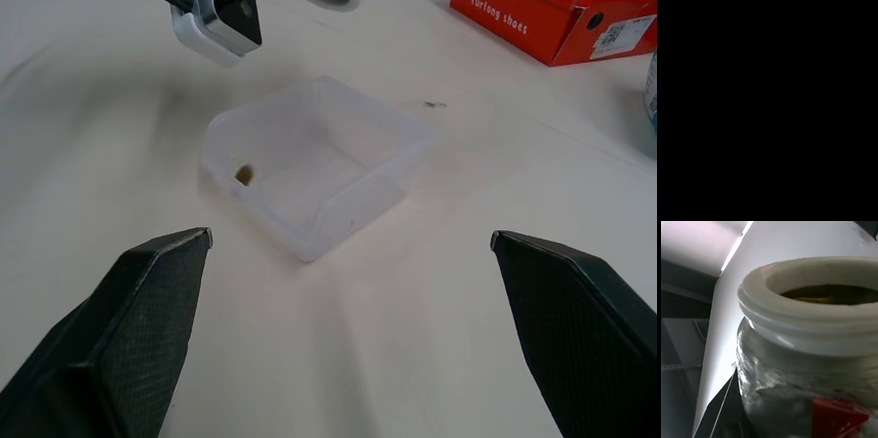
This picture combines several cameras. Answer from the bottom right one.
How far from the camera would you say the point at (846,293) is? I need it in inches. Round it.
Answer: 3 in.
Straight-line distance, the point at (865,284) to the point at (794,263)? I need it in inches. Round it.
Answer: 1 in.
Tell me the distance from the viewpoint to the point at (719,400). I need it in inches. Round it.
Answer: 3 in.
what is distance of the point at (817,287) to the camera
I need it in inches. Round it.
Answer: 3 in.
